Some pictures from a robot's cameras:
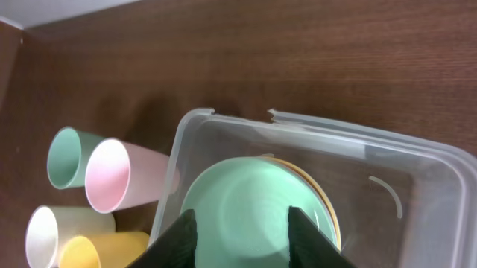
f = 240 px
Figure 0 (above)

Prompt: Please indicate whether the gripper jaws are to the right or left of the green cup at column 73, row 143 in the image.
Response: Right

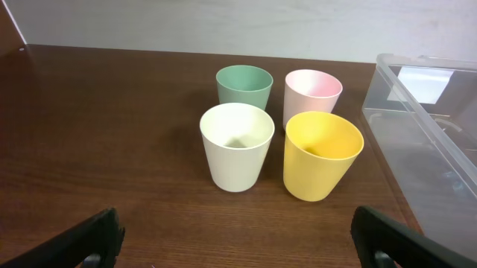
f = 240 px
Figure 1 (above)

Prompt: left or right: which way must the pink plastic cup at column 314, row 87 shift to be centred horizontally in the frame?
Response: Left

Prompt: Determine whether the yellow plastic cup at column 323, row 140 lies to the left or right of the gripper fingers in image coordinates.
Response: Right

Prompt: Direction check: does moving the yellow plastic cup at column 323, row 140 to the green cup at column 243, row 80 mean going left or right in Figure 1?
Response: Left

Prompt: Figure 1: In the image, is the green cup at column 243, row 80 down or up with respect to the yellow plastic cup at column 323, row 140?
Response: Up

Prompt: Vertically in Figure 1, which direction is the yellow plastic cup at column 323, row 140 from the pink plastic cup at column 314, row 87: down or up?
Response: Down

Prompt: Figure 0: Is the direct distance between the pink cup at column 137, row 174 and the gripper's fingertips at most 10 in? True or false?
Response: True

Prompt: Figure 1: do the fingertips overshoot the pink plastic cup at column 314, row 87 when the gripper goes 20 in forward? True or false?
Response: True

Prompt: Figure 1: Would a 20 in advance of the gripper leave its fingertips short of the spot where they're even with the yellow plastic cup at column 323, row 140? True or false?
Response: False

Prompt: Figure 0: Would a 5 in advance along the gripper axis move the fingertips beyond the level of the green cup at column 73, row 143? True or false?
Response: False

